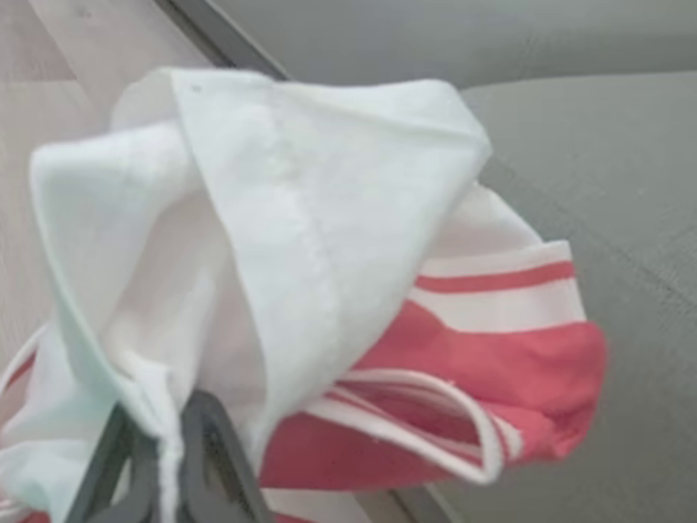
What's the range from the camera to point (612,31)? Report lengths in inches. 35.1 in
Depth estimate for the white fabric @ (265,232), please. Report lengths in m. 0.104 m
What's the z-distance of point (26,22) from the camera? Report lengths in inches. 54.5 in
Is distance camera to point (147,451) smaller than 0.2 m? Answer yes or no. yes
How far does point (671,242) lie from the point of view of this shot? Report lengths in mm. 473 mm
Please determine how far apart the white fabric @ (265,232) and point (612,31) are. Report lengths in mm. 879 mm
